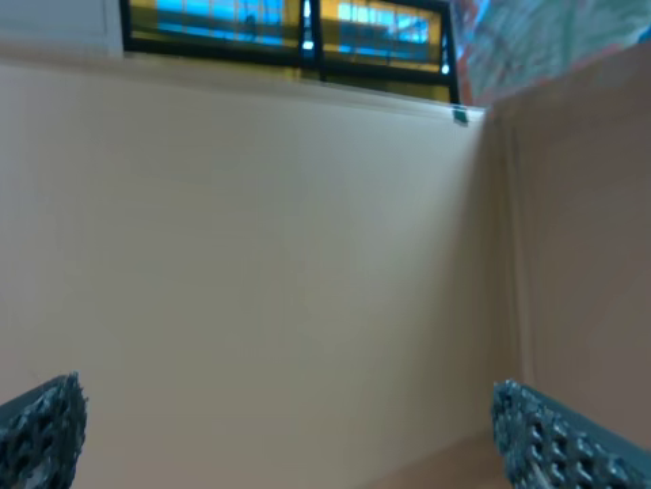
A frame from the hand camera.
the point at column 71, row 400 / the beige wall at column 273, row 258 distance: 26.1 in
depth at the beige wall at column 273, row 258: 29.5 in
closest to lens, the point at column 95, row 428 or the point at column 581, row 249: the point at column 95, row 428
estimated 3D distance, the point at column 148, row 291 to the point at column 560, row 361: 35.8 in
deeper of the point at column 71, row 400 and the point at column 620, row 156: the point at column 620, row 156
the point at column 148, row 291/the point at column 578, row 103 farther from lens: the point at column 578, row 103
